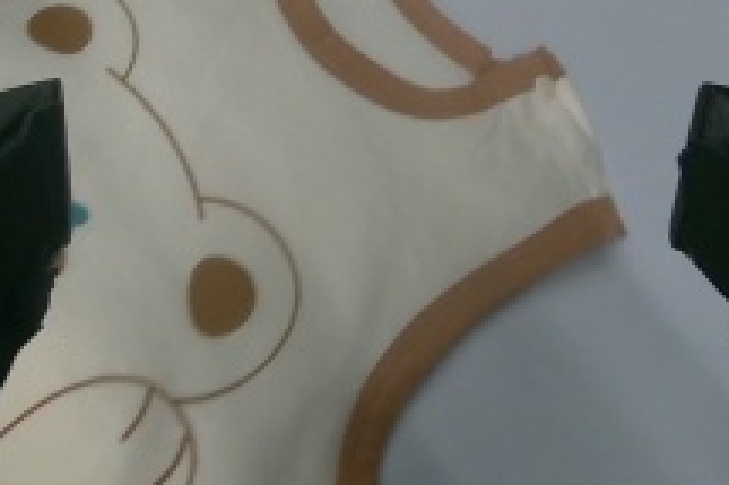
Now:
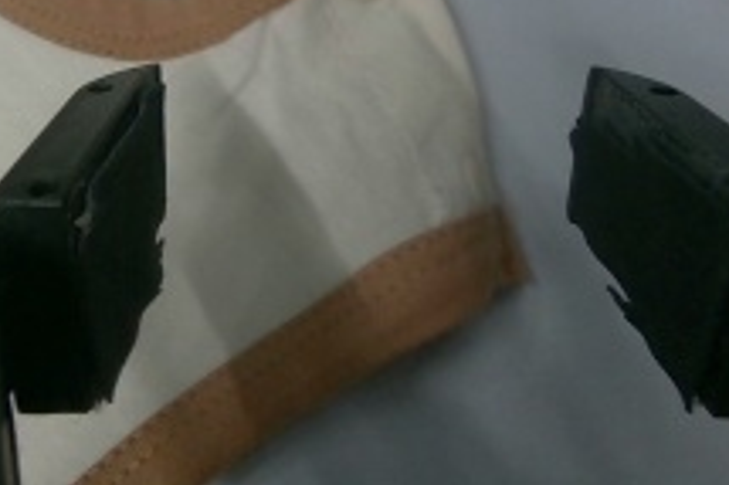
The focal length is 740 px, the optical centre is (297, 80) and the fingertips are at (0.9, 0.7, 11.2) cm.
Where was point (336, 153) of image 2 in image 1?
[541, 168]
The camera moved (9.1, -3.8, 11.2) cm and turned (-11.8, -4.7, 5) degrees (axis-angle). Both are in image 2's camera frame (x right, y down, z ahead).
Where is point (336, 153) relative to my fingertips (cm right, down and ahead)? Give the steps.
In image 1: (541, 168)
Lens distortion: small
Corrected for the turn = (541, 168) rotated by (11.8, 4.7, -5) degrees = (611, -10)
Disparity in x = 611 - 336 = 275 px
Pixels from centre = 611 - 297 = 314 px
Depth = (focal length · move right - pixels from centre · move ahead) / disparity = (740 · 9.1 - 314 · 11.2) / 275 = (6734 - 3516.8) / 275 = 3217.2 / 275 = 11.7 cm
Right of the camera = (x - centre x) · depth / focal length = (336 - 297) · 11.7 / 740 = 0.6 cm
Down from the camera = (y - centre y) · depth / focal length = (153 - 80) · 11.7 / 740 = 1.2 cm
From the fingertips = (right, down, depth) - fingertips = (0.6, 1.2, 11.7) - (0.9, 0.7, 11.2) = (-0.3, 0.5, 0.5) cm
Would the fingertips close on that exact spot? yes
